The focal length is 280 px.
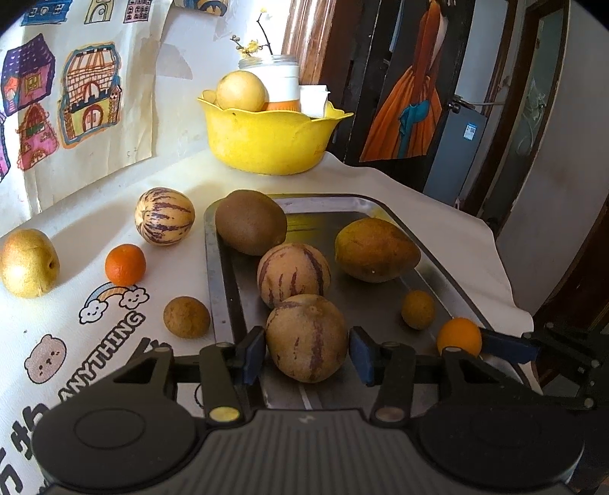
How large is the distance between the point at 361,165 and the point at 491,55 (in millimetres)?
1872

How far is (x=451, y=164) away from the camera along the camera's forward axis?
4.955 feet

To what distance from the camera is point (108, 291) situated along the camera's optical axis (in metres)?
0.173

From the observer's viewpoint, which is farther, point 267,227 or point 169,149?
point 169,149

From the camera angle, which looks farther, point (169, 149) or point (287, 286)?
point (169, 149)

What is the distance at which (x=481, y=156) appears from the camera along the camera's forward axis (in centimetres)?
179.9

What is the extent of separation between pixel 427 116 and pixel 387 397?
3.854 feet

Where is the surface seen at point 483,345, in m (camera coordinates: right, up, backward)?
(0.128, -0.059, -0.170)

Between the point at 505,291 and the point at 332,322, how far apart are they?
248mm

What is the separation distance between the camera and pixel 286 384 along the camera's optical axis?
15.3cm

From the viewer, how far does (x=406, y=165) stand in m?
1.047

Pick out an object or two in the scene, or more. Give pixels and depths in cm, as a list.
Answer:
- yellow bowl (267, 141): 30.4 cm

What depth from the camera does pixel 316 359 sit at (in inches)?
5.42

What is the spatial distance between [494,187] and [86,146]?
2.372m

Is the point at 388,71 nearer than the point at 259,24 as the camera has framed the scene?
No

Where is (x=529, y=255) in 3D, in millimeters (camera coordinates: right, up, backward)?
(999, 39, -977)

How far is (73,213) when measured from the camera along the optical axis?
0.221 meters

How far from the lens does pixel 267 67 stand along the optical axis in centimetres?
27.5
